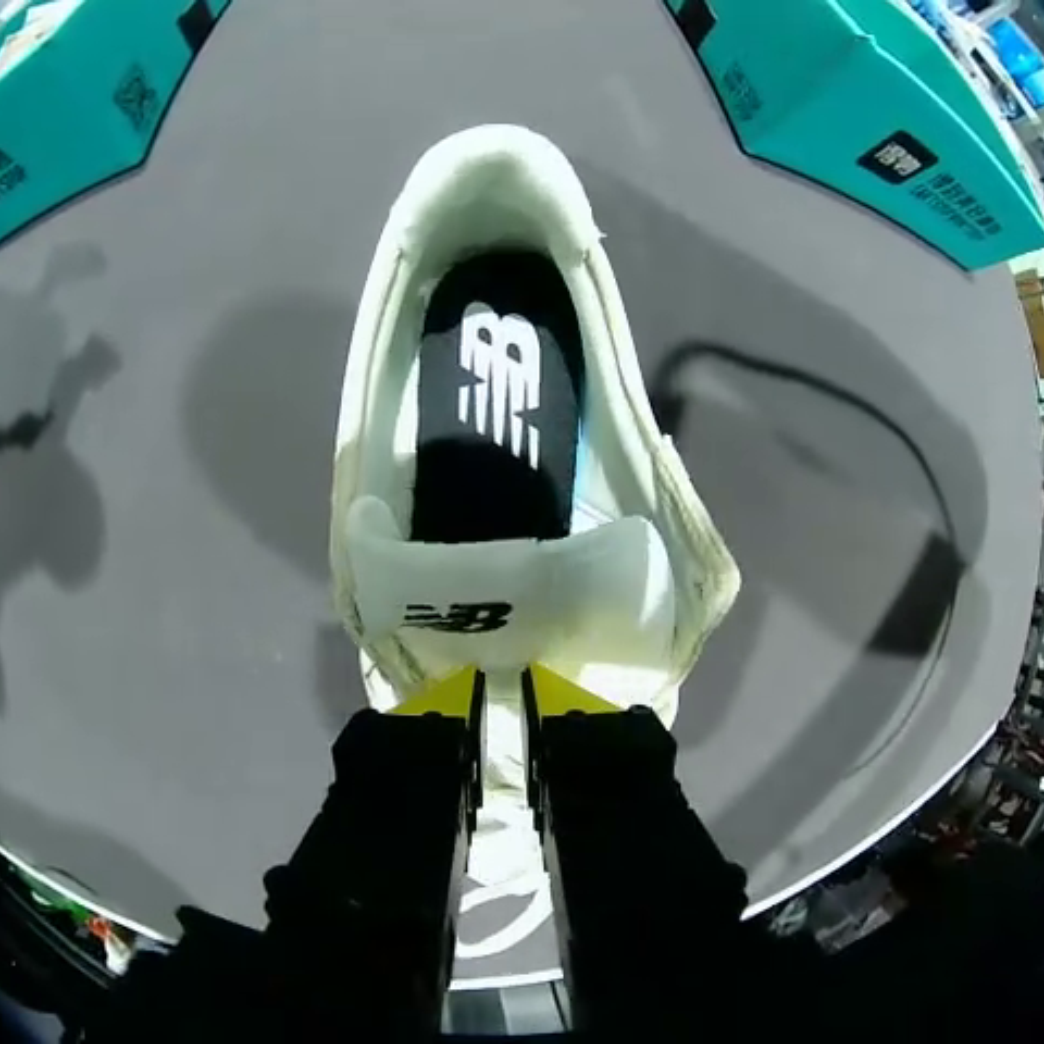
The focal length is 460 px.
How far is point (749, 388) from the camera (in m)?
0.218
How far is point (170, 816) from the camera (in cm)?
18.9
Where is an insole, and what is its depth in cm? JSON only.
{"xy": [501, 381], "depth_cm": 15.8}
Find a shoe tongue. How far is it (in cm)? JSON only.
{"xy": [588, 597], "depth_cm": 10.7}
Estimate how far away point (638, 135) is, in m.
0.206
